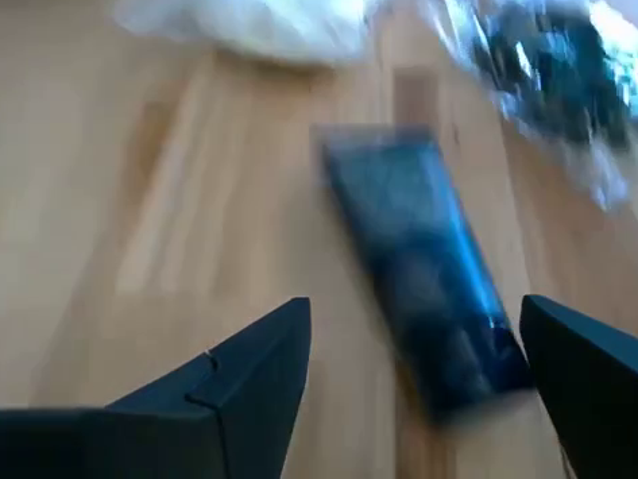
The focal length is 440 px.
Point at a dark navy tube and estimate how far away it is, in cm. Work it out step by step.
Position in the image: (424, 269)
Edge pixels: (371, 282), (475, 240)
Span in the image = √((475 − 371)² + (282 − 240)²) = 112 px
Real span ≈ 3.3 cm
Depth = focal length × real span ÷ span in the image = 440 × 3.3 ÷ 112 = 13.0 cm
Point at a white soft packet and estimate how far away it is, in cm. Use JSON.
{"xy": [246, 20], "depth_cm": 17.8}
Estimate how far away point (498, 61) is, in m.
0.192
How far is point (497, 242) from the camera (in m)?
0.148
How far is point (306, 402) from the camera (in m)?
0.119
